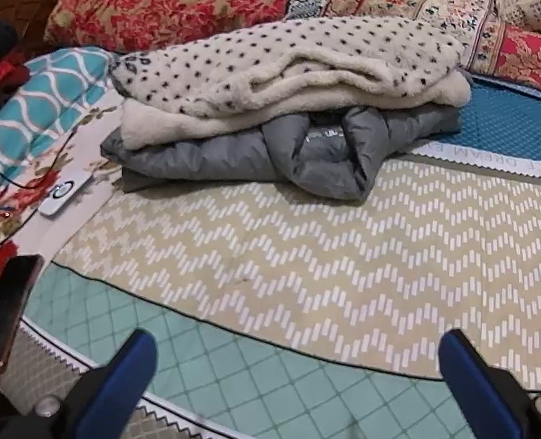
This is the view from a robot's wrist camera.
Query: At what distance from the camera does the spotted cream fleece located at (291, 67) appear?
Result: The range from the camera to the spotted cream fleece located at (291, 67) is 376mm.
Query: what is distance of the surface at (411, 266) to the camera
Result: From where the picture was taken, the surface at (411, 266) is about 295mm away.
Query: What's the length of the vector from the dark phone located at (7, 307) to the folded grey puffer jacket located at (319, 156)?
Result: A straight line from the dark phone located at (7, 307) to the folded grey puffer jacket located at (319, 156) would be 415mm long.
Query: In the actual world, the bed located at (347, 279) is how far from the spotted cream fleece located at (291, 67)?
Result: The 3D distance between the bed located at (347, 279) and the spotted cream fleece located at (291, 67) comes to 248mm.
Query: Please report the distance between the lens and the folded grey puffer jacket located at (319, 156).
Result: The estimated depth of the folded grey puffer jacket located at (319, 156) from the camera is 375mm.
